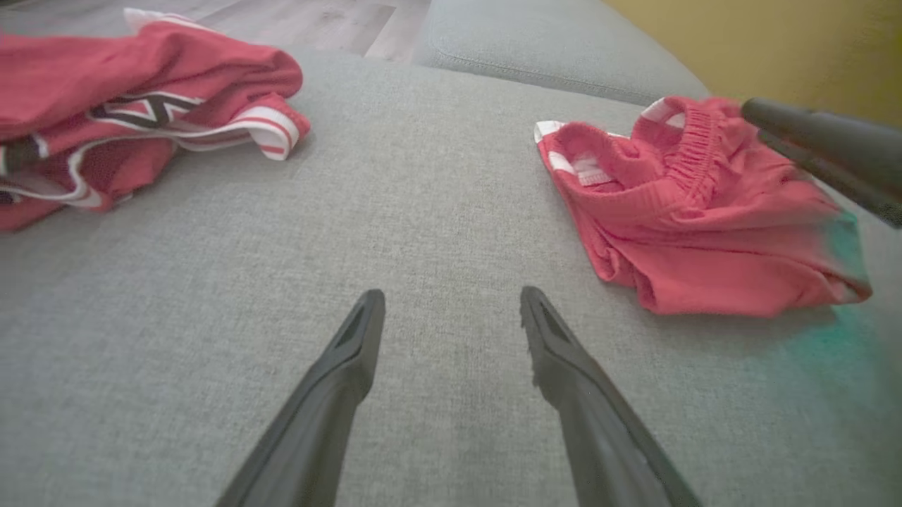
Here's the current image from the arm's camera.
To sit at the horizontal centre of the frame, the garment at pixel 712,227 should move left.
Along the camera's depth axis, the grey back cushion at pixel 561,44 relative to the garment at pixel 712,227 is farther.
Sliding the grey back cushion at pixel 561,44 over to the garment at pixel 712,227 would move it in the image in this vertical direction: down.
